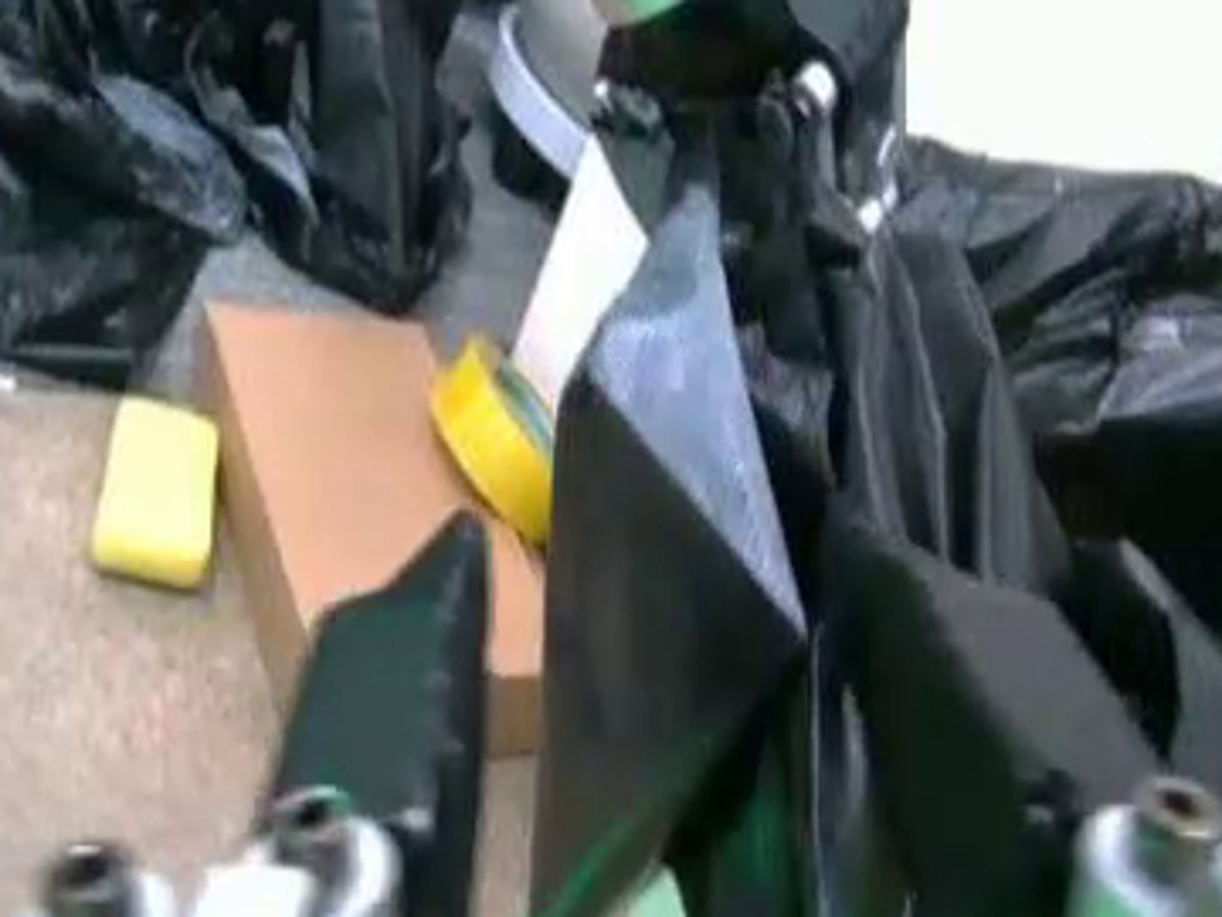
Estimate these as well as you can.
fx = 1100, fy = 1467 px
| the yellow sponge located at column 164, row 453 major axis length | 10.6cm |
| width across the yellow sponge located at column 164, row 453 | 6.5cm |
| the yellow sponge located at column 164, row 453 z-depth | 70.0cm |
